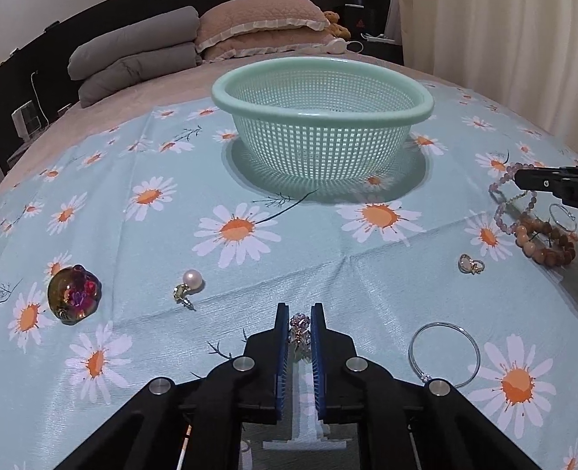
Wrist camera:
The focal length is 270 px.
Judging by depth only, is the small sparkly trinket seen at (300, 325) nearer to the viewer than the pearl earring seen at (188, 284)? (Y/N)

Y.

How far is the daisy-print cloth seen at (342, 274) from where the picture was taken (cm)? Round it. Don't use digits.

Sixteen centimetres.

Is point (323, 292) located more distant from the camera compared to point (224, 123)? (Y/N)

N.

